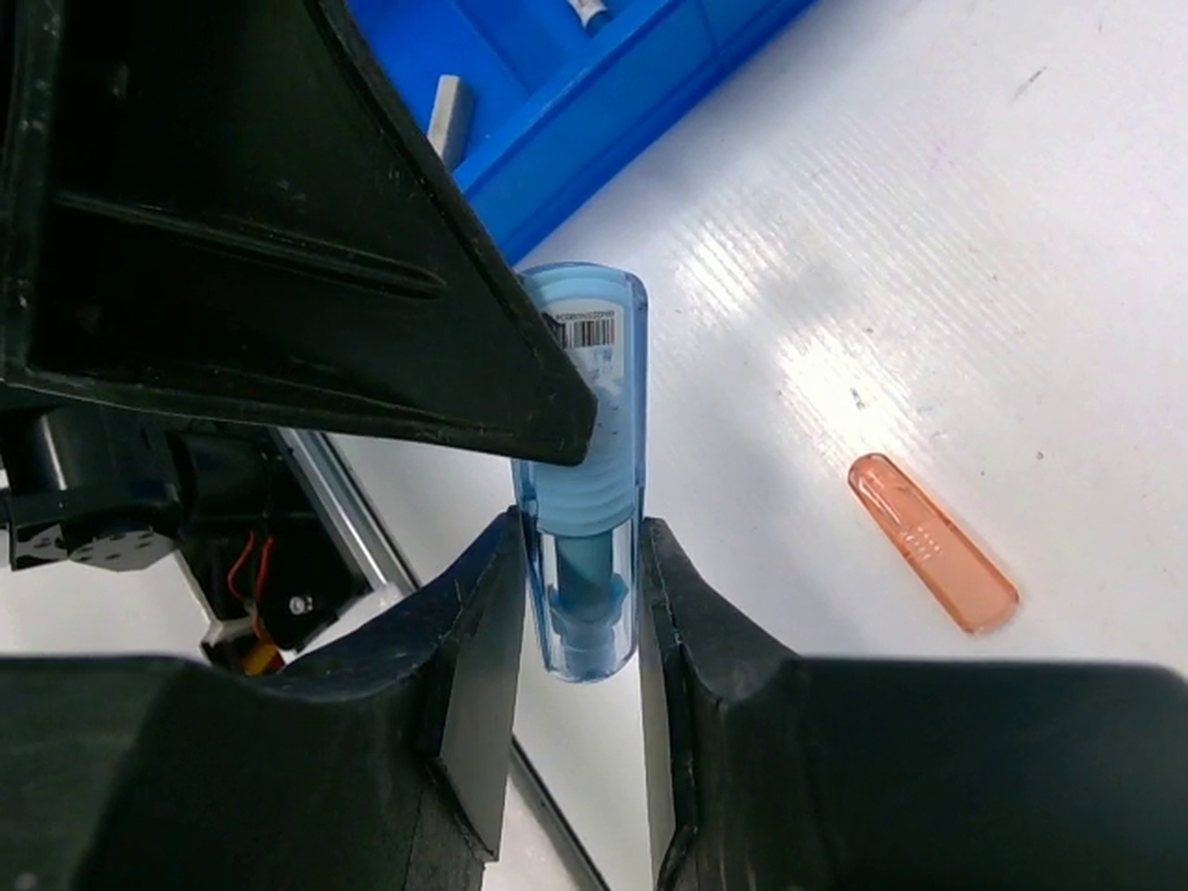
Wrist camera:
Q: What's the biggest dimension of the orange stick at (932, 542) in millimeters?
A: 87
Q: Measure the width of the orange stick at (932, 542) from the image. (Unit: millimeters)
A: 24
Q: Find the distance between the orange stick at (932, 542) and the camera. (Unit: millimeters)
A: 303
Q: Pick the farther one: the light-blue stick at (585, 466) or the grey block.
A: grey block
